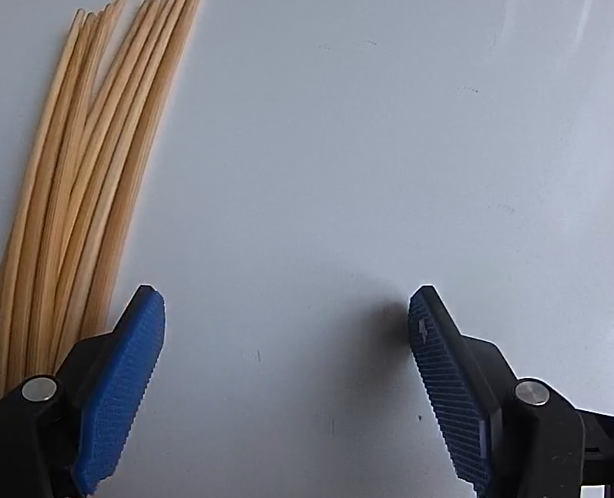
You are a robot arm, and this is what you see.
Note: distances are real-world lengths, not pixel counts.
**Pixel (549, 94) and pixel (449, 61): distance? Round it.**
Approx. 4cm

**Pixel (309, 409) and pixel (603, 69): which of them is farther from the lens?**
Pixel (603, 69)

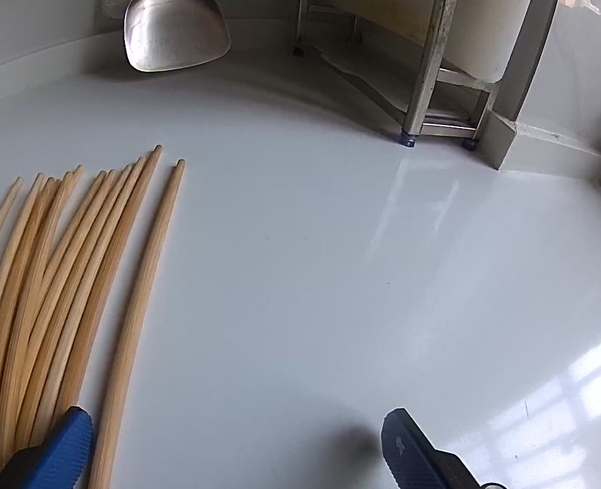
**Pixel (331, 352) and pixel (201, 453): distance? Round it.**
Approx. 6cm

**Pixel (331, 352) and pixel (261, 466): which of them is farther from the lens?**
Pixel (331, 352)

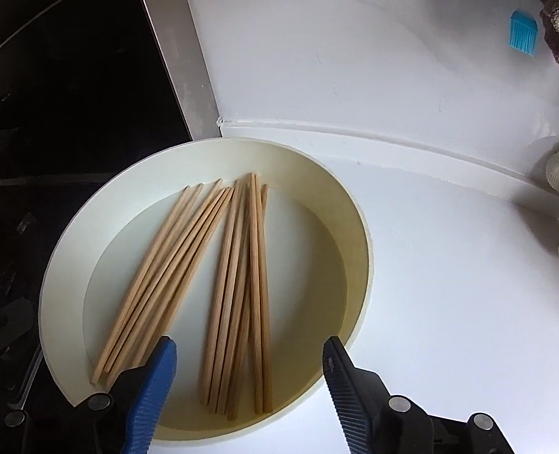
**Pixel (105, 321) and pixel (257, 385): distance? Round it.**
Approx. 16cm

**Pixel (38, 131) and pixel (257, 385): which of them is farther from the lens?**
Pixel (38, 131)

